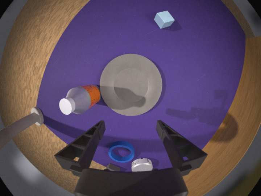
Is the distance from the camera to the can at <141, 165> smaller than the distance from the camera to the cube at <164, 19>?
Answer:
nope
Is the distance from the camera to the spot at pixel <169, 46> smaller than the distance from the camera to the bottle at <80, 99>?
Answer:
nope
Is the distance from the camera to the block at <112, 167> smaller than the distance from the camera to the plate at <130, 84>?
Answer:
nope
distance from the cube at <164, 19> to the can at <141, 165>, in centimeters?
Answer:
48.7
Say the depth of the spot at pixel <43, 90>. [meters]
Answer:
0.268
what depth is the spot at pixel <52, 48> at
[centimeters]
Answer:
88.3
